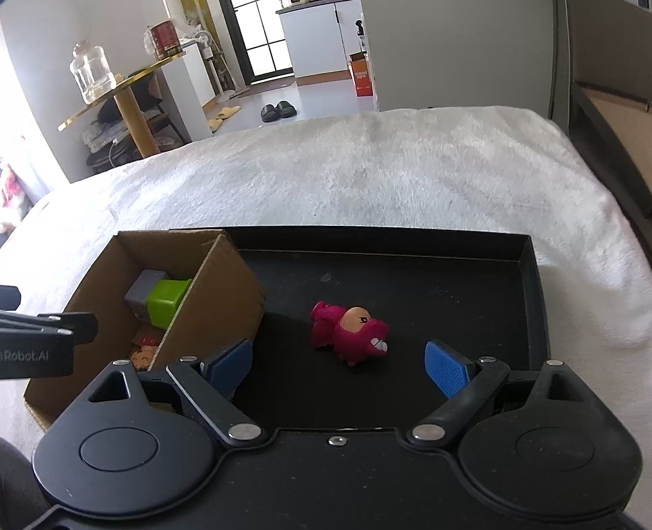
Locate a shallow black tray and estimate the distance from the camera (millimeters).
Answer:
(534, 293), 204 millimeters

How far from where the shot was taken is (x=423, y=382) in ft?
0.674

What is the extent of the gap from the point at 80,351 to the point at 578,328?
43.5 centimetres

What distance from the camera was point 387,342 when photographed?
9.21 inches

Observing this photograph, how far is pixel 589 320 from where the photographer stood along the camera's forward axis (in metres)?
0.191

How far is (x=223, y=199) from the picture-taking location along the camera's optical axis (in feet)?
1.503

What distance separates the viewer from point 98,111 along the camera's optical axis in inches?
51.41

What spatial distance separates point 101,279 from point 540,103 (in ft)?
5.745

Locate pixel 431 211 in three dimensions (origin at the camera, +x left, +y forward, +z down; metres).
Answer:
(-0.119, 0.334, -0.061)

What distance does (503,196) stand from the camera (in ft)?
1.057

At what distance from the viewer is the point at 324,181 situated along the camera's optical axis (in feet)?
1.400

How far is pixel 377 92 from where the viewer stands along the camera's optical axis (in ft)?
4.349

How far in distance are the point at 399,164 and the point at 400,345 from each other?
0.907ft

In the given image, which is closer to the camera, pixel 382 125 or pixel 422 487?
pixel 422 487

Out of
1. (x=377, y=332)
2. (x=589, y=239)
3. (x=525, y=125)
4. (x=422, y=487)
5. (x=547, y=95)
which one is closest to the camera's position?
(x=422, y=487)

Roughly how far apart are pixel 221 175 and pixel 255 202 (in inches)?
5.63

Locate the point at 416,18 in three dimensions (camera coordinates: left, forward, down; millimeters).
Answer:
(-379, 999, -1069)

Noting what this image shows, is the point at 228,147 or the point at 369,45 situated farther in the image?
the point at 369,45

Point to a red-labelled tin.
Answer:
(164,41)

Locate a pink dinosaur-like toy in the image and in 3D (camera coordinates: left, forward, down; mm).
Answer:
(350, 330), at (-17, 214, 46)

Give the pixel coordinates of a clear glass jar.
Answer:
[91,77]

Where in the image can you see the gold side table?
(120, 91)
